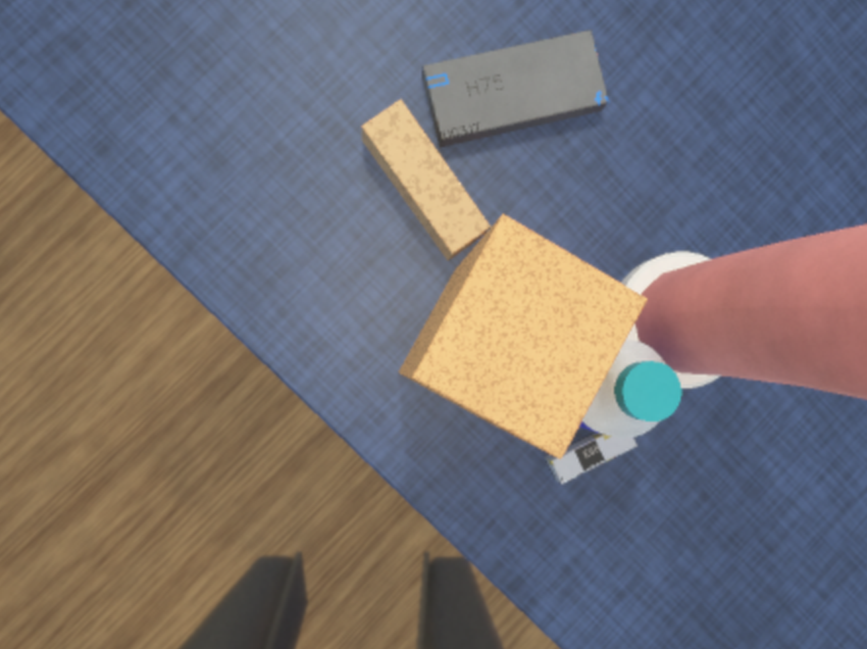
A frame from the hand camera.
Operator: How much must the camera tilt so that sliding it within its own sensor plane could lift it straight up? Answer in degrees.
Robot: 84
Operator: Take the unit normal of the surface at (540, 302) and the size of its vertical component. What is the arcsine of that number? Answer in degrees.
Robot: 90
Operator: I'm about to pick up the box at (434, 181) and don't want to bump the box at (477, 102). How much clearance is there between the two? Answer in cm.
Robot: 1.0
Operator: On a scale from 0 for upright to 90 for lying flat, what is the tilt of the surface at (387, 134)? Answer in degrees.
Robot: 90
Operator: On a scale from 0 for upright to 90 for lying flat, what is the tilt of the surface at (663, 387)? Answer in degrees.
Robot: 90
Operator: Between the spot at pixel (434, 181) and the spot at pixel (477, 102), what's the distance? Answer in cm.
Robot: 6.2
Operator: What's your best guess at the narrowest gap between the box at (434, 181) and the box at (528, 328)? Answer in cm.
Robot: 0.7
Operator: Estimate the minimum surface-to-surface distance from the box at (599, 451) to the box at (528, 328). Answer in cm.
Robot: 4.2
